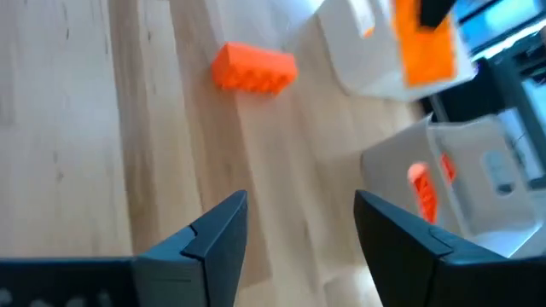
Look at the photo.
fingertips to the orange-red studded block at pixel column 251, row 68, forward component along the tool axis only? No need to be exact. 13 cm
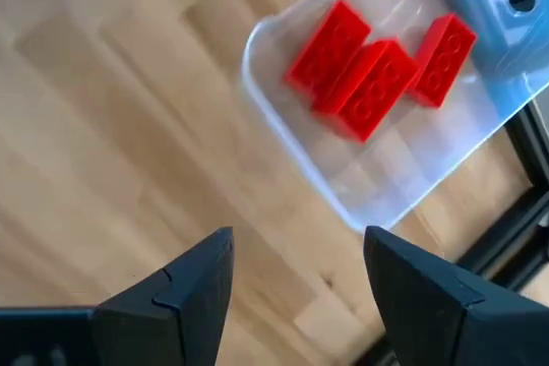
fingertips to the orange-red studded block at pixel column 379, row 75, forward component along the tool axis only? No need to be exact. 13 cm
